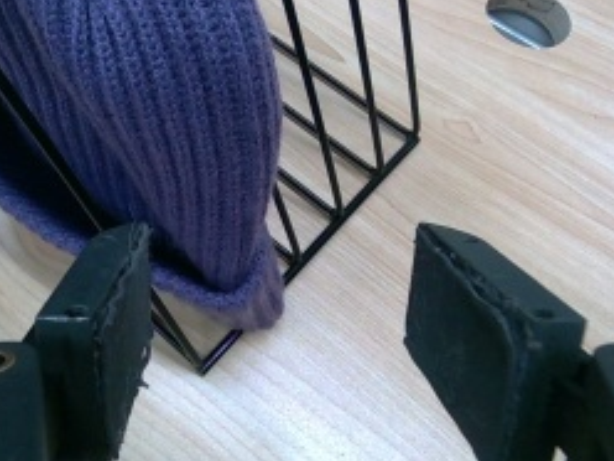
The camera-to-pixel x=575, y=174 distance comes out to 289 millimetres.
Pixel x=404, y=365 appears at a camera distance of 234 millimetres.
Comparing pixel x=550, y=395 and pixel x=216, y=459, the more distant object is pixel x=216, y=459.
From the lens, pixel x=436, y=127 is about 289 millimetres away.
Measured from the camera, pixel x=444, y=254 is 83 millimetres away.
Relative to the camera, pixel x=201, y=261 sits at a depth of 166 millimetres.
